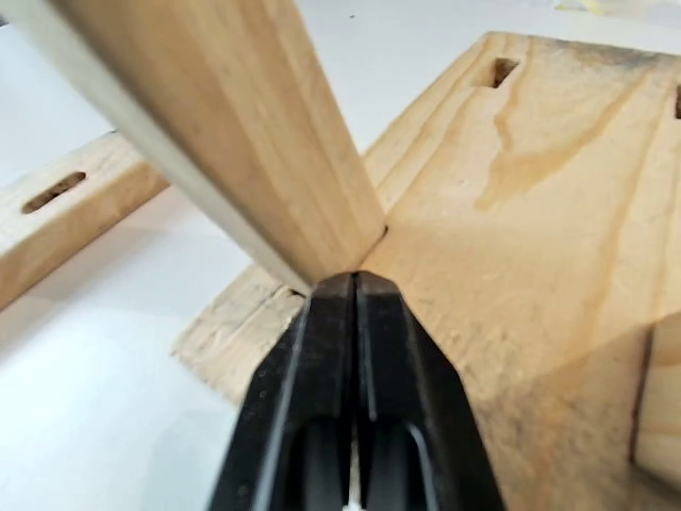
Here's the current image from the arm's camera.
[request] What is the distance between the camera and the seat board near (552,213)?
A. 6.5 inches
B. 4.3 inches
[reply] B
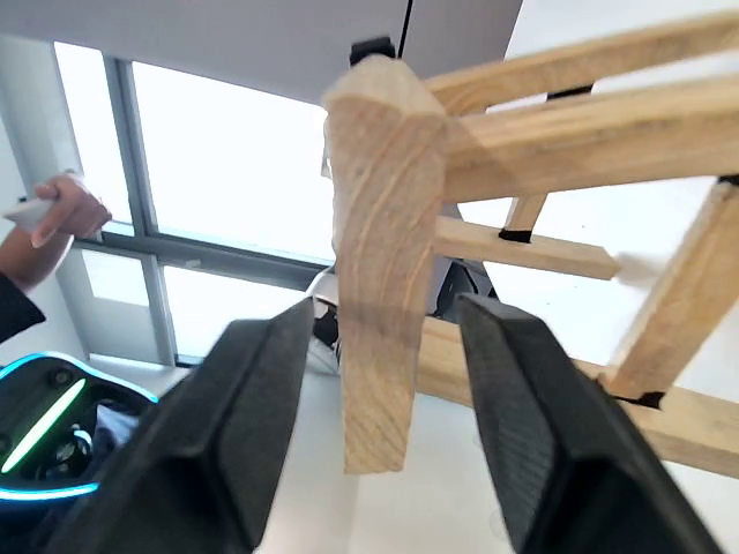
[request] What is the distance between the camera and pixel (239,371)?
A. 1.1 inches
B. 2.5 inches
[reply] B
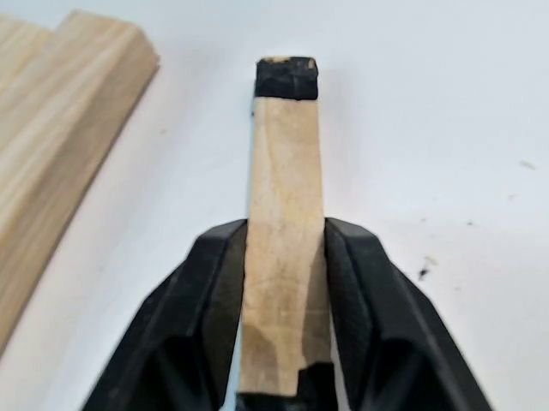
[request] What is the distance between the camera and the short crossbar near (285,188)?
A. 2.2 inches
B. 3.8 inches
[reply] B
